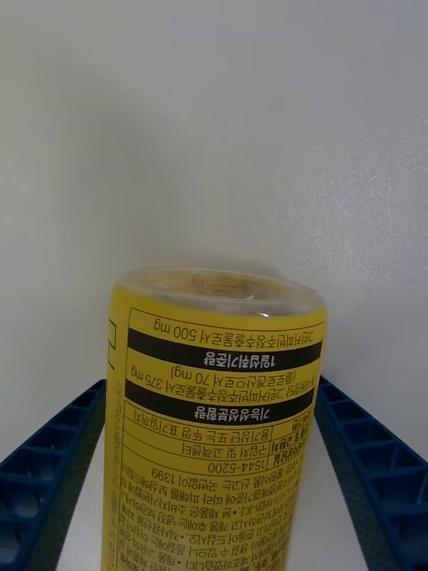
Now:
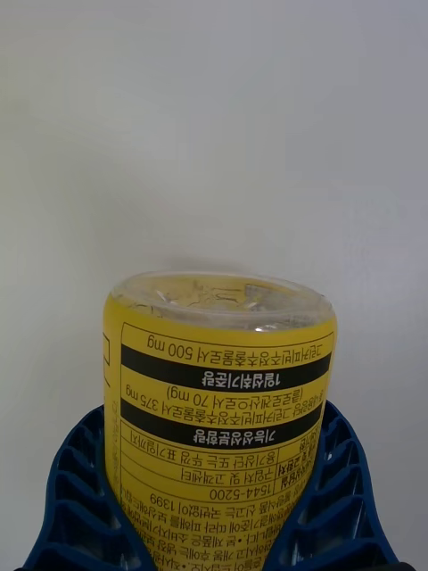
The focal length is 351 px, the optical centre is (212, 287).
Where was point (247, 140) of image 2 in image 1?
[287, 30]
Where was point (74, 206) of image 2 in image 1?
[42, 112]
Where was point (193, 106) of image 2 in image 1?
out of view
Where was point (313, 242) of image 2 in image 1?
[362, 183]
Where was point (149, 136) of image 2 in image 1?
[149, 16]
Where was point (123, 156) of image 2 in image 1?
[111, 43]
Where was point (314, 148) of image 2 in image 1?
[379, 49]
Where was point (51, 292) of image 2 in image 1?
[11, 228]
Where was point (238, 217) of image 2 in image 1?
[265, 141]
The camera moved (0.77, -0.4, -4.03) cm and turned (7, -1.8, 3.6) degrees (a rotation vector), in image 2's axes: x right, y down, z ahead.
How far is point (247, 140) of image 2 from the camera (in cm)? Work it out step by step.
Same point in image 1: (287, 30)
Lens distortion: small
With the camera's turn undone = (287, 30) rotated by (-7, 1.8, -3.6) degrees = (278, 85)
Disparity in y = 85 − 140 = -55 px
Pixels from centre = 85 − 287 = -202 px
Depth = (focal length × move down − pixels from centre × move ahead) ÷ disparity = (351 × (-0.4) − (-202) × (-4.03)) ÷ (-55) = (-140.4 − 814.06) ÷ (-55) = -954.46 ÷ (-55) = 17.4 cm
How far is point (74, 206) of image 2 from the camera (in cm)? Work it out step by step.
Same point in image 1: (42, 112)
Lens distortion: small
With the camera's turn undone = (42, 112) rotated by (-7, 1.8, -3.6) degrees = (55, 175)
Disparity in y = 175 − 206 = -31 px
Pixels from centre = 175 − 287 = -112 px
Depth = (focal length × move down − pixels from centre × move ahead) ÷ disparity = (351 × (-0.4) − (-112) × (-4.03)) ÷ (-31) = (-140.4 − 451.36) ÷ (-31) = -591.76 ÷ (-31) = 19.1 cm
